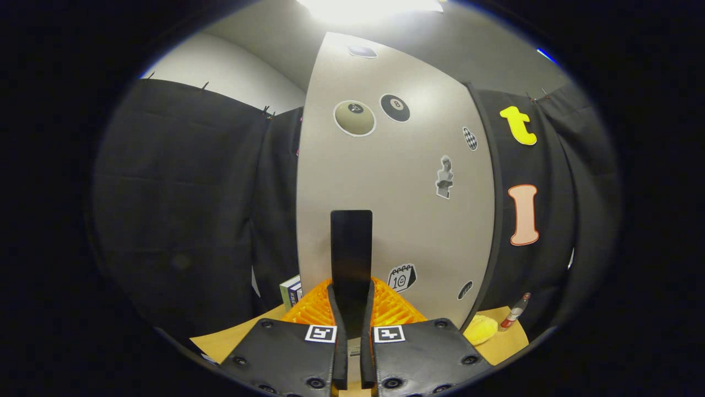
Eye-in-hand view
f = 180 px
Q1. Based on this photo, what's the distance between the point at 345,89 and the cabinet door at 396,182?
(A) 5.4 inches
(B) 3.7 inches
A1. (A)

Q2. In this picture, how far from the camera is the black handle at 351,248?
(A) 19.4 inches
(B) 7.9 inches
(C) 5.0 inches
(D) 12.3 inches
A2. (C)

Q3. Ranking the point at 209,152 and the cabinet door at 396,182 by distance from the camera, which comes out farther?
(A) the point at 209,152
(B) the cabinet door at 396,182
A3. (A)

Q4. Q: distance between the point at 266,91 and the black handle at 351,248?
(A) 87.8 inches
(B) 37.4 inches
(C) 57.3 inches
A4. (A)

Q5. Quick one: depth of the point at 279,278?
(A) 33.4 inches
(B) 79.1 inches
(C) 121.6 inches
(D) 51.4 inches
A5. (A)

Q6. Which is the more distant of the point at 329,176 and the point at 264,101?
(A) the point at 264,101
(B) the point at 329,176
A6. (A)

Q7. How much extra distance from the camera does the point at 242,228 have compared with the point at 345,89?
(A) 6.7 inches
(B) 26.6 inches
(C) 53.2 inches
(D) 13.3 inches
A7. (B)

